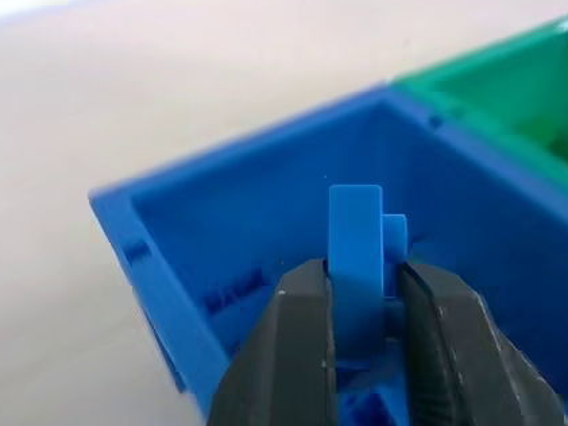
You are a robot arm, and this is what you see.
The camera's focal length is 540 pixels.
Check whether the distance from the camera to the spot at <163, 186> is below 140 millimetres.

no

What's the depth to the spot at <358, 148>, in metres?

about 0.204 metres

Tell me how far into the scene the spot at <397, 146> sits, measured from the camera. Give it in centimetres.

about 20.6 centimetres

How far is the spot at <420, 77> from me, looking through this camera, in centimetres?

about 21.5 centimetres

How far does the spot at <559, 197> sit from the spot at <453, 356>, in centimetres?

about 11.7 centimetres

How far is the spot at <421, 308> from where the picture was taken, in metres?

about 0.077 metres

